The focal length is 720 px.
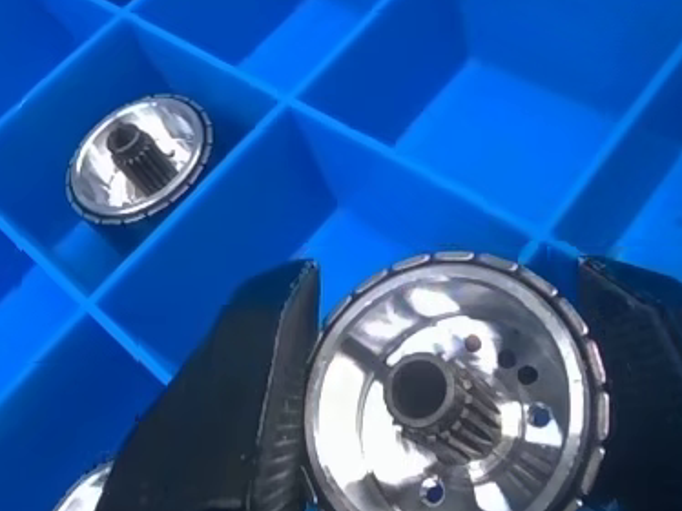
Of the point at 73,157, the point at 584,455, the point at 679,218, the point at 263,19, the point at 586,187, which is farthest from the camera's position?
the point at 263,19

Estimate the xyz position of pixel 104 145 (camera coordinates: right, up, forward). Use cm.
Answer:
(-5.3, 2.5, 16.1)

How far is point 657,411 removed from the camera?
0.253 ft

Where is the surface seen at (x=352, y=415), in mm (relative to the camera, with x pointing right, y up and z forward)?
(2, -20, 92)

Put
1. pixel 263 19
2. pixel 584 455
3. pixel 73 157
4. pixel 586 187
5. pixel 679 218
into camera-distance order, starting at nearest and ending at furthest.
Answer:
pixel 584 455, pixel 586 187, pixel 679 218, pixel 73 157, pixel 263 19

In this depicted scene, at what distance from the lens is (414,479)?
0.288 ft

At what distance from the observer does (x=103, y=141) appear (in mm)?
162

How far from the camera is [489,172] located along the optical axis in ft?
0.512

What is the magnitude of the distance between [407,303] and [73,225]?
4.43 inches

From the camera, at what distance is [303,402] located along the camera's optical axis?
0.303 ft

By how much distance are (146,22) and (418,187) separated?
0.081 meters

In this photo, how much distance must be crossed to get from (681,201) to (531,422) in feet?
0.248

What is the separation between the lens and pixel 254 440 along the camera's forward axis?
69mm

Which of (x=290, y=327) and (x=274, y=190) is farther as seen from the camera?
(x=274, y=190)

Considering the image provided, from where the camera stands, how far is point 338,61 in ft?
0.464

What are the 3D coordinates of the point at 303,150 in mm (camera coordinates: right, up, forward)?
(-8, 21, 146)

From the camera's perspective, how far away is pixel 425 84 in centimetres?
16.4

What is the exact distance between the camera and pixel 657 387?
77mm

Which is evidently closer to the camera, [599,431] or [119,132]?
[599,431]

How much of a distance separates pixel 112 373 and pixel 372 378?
0.206ft

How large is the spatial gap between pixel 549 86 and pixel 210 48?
3.42 inches

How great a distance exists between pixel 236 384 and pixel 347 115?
86 millimetres

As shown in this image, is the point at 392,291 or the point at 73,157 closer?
the point at 392,291
